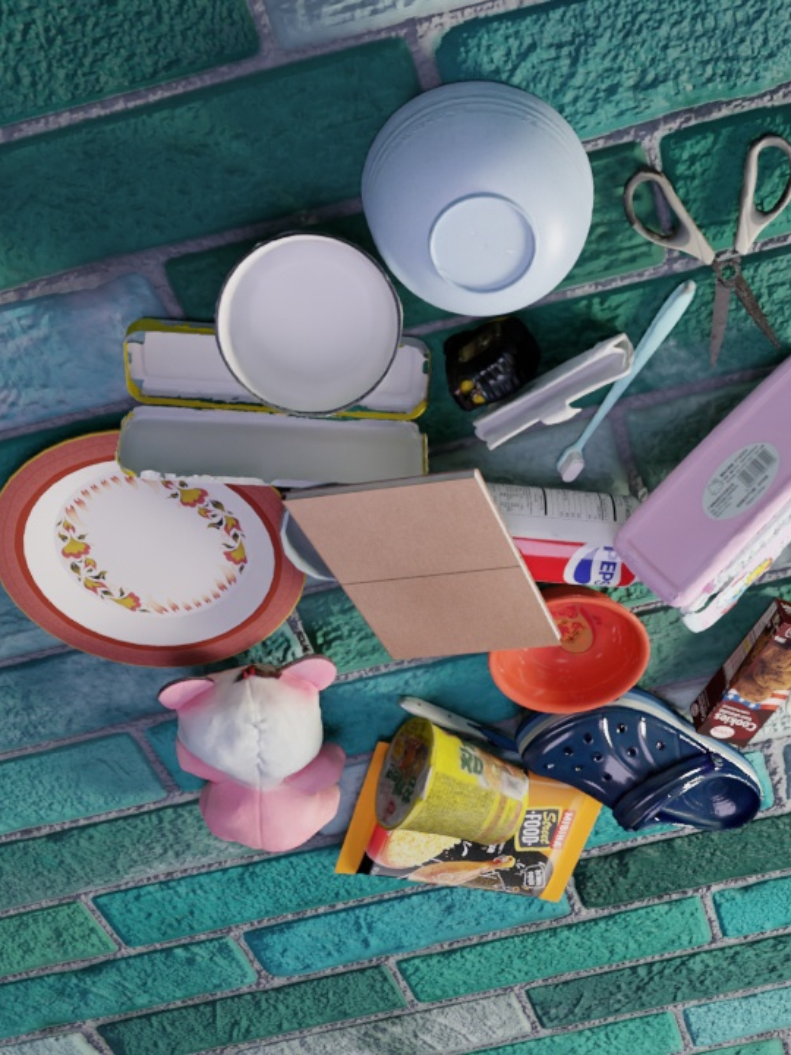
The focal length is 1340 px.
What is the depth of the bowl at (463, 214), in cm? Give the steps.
Endpoints: (477, 81), (477, 317)
Actual span ≈ 14.7 cm
Apparent span = 317 − 81 = 236 px
Distance from the camera = focal length × actual span ÷ apparent span = 1340 × 14.7 ÷ 236 = 83.5 cm
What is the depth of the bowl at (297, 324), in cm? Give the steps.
Endpoints: (214, 324), (403, 324)
Actual span ≈ 12.1 cm
Apparent span = 403 − 214 = 189 px
Distance from the camera = focal length × actual span ÷ apparent span = 1340 × 12.1 ÷ 189 = 85.8 cm
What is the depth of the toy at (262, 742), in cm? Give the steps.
Endpoints: (256, 666), (256, 849)
Actual span ≈ 15.2 cm
Apparent span = 849 − 666 = 183 px
Distance from the camera = focal length × actual span ÷ apparent span = 1340 × 15.2 ÷ 183 = 111.3 cm
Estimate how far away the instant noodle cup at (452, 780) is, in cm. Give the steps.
Endpoints: (379, 772), (528, 794)
Actual span ≈ 12.9 cm
Apparent span = √((528 − 379)² + (794 − 772)²) = 151 px
Distance from the camera = focal length × actual span ÷ apparent span = 1340 × 12.9 ÷ 151 = 114.5 cm
